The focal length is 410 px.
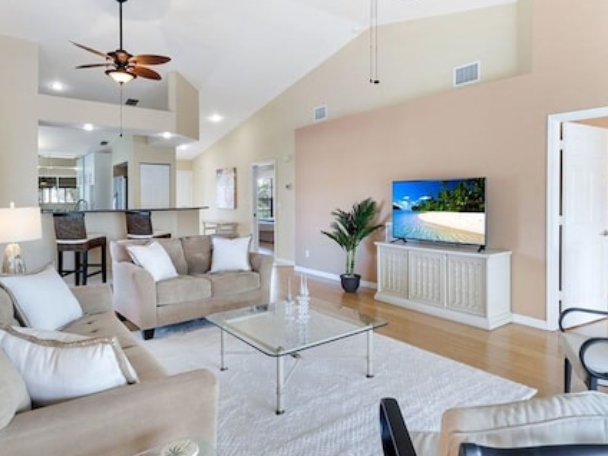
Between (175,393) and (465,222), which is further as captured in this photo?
(465,222)

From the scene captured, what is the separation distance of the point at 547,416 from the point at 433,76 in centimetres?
473

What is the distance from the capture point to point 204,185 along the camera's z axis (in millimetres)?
11142

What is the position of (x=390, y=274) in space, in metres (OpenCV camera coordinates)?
(1.06, 0.56, 4.93)

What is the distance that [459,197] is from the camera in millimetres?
4295

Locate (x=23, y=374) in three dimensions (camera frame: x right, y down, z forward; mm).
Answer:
(-952, 496, 1442)

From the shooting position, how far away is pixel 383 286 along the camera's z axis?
5.03 meters

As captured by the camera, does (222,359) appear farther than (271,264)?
No

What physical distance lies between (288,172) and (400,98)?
2.78 m

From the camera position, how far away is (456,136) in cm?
454

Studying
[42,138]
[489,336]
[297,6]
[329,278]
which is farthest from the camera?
[42,138]

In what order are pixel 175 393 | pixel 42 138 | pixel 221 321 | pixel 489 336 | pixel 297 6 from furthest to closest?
pixel 42 138
pixel 297 6
pixel 489 336
pixel 221 321
pixel 175 393

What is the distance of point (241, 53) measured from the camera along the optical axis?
20.4ft

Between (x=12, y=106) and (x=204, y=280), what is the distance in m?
3.73

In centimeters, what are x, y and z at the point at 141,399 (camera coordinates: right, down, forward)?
(-55, 58, 143)

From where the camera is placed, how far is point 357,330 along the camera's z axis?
285 centimetres

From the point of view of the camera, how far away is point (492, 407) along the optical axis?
862 millimetres

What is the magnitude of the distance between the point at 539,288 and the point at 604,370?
2070 mm

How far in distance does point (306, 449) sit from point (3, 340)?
1.45 metres

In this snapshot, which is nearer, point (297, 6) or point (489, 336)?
point (489, 336)

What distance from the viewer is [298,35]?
5713mm

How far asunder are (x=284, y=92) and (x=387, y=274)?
4166 millimetres

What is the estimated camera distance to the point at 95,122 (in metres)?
6.04
